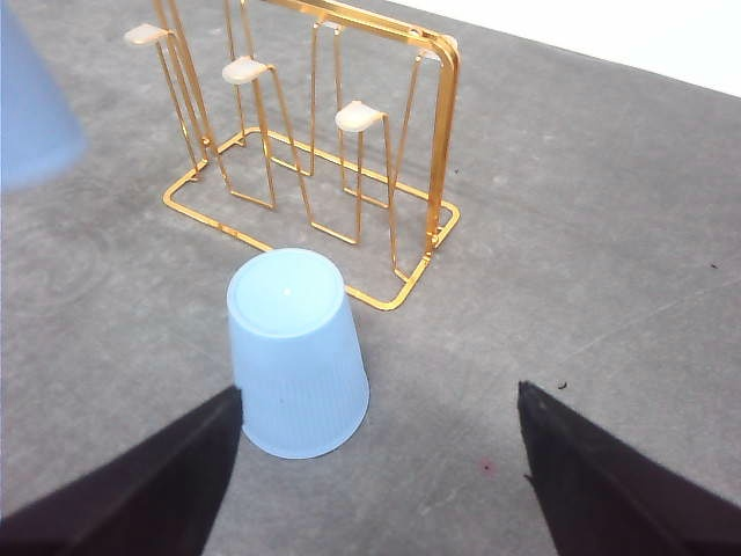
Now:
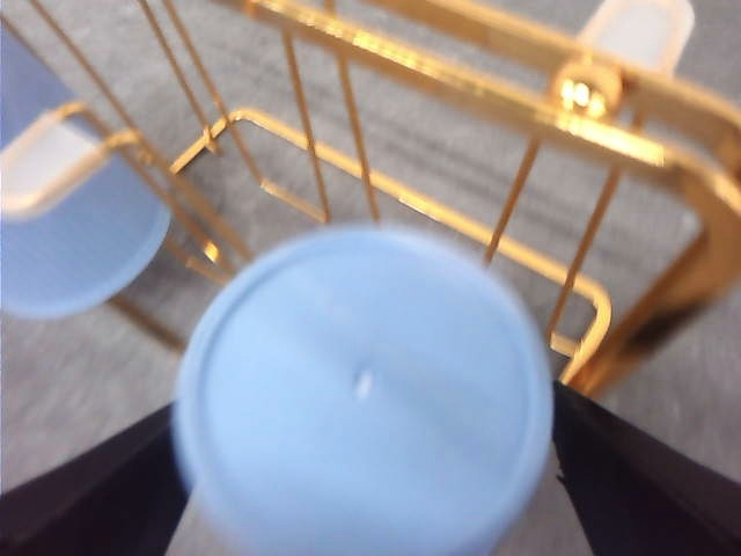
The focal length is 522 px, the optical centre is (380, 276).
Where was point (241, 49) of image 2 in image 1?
[252, 100]
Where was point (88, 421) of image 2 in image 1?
[174, 262]
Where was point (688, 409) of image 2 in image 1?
[496, 249]
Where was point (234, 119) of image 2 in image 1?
[251, 132]
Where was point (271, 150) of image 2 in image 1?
[274, 146]
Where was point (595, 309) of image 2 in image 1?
[452, 212]
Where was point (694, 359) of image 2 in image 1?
[499, 231]
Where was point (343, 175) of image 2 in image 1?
[317, 158]
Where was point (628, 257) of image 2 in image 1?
[468, 193]
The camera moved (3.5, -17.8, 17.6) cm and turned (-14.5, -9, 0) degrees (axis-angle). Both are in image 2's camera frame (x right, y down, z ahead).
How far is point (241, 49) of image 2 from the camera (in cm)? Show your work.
In image 1: (252, 100)
Lens distortion: small
Corrected for the turn = (252, 100) rotated by (14.5, 9, 0) degrees = (326, -57)
Shift in y = -57 - 49 = -106 px
Pixels from centre = -57 - 276 = -333 px
Depth = (focal length × move down - pixels from centre × move ahead) / shift = (522 × (-17.8) - (-333) × 17.6) / (-106) = (-9291.6 - (-5860.8)) / (-106) = -3430.8 / (-106) = 32.4 cm
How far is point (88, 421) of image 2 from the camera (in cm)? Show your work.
In image 1: (174, 262)
Lens distortion: small
Corrected for the turn = (174, 262) rotated by (14.5, 9, 0) degrees = (258, 130)
Shift in y = 130 - 421 = -291 px
Pixels from centre = 130 - 276 = -146 px
Depth = (focal length × move down - pixels from centre × move ahead) / shift = (522 × (-17.8) - (-146) × 17.6) / (-291) = (-9291.6 - (-2569.6)) / (-291) = -6722 / (-291) = 23.1 cm
